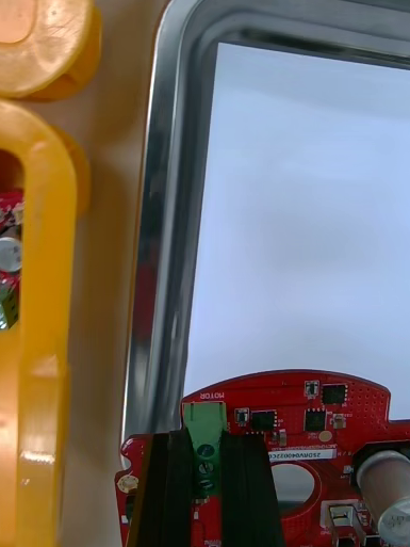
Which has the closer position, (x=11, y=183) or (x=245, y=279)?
(x=11, y=183)

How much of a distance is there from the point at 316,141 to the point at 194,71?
0.067 metres

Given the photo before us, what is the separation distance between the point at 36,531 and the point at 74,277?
0.108 metres

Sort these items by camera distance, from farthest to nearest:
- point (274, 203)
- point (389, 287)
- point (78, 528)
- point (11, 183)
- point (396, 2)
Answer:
point (78, 528) → point (389, 287) → point (274, 203) → point (11, 183) → point (396, 2)

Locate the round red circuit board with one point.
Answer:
[313, 452]

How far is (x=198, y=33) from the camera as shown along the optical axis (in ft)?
0.552

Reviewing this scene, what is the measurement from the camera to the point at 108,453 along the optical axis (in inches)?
9.59

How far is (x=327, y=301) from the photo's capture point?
0.741ft

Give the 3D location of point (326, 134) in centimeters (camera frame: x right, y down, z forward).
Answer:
(5.9, -6.8, 20.0)

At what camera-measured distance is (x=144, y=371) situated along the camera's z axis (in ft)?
0.652

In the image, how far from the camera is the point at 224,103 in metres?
0.190

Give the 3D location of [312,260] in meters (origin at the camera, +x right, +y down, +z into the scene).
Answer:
(0.056, -0.007, 0.218)

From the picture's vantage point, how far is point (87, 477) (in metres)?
0.247

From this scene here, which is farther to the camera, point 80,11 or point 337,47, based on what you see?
point 337,47

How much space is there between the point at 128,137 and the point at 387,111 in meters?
0.127

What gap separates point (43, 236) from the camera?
0.138 meters

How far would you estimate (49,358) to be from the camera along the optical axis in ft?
0.492

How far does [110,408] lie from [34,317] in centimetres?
10.8
